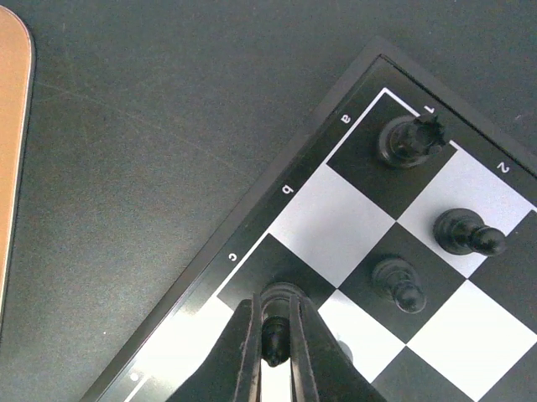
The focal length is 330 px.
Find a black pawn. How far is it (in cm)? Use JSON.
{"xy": [461, 232], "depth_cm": 10.2}
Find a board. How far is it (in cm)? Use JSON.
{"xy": [334, 211], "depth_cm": 11.5}
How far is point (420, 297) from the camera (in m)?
0.093
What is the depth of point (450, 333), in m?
0.114
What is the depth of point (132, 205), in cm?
14.1
